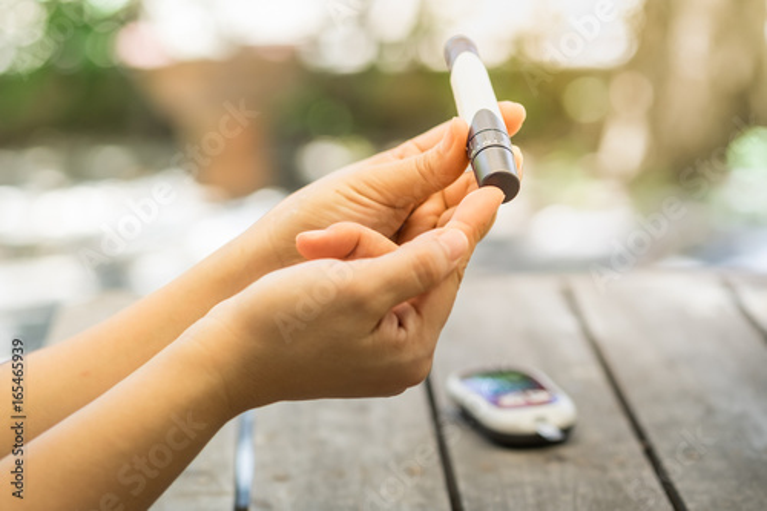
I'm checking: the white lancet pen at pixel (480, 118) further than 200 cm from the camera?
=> No.
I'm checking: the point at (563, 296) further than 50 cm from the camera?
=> Yes.
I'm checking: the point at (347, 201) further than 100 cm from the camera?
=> No.
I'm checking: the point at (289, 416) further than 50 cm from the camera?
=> Yes.
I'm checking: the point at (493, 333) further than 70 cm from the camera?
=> Yes.
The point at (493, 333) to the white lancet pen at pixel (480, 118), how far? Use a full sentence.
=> The vector from the point at (493, 333) to the white lancet pen at pixel (480, 118) has a length of 250 mm.
